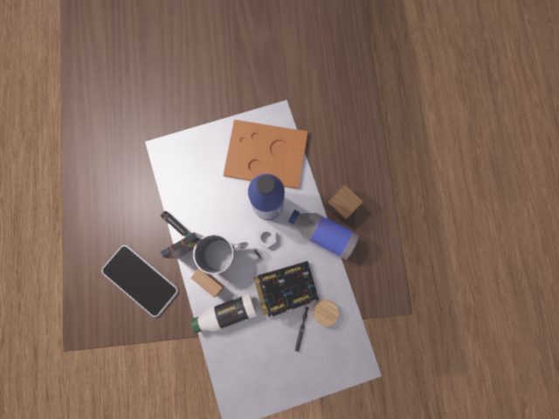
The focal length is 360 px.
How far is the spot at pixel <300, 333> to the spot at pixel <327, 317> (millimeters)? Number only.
64
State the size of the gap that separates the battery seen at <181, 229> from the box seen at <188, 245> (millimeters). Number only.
21
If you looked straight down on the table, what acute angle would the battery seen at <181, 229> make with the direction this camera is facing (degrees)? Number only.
52
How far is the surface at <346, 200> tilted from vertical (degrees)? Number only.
90
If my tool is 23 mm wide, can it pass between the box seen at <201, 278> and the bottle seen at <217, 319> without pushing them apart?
nope
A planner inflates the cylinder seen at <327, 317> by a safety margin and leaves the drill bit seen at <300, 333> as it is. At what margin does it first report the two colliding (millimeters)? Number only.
9
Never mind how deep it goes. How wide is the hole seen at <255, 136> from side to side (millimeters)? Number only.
18
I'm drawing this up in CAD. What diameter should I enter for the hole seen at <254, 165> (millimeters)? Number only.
30
